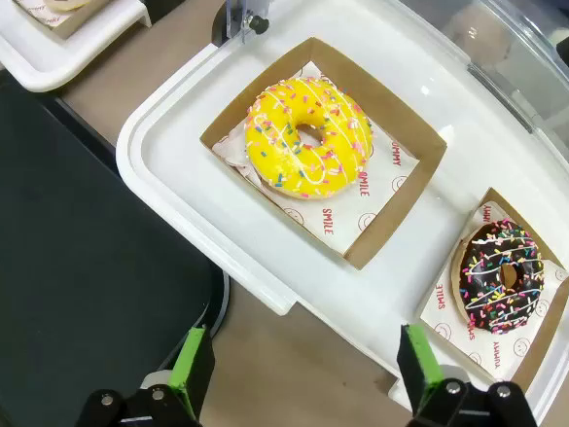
the spot at pixel (334, 383) distance from viewpoint ... 9.0 in
the spot at pixel (285, 360) z-depth ... 9.1 in
distance the spot at pixel (416, 300) to the spot at pixel (551, 285) ... 5.1 in
the spot at pixel (416, 300) camera range ... 9.2 in
deeper object, the spot at pixel (317, 404) vs the spot at pixel (161, 76) ... the spot at pixel (161, 76)
the spot at pixel (314, 328) camera depth ... 9.3 in
the spot at pixel (551, 285) camera depth ... 9.2 in
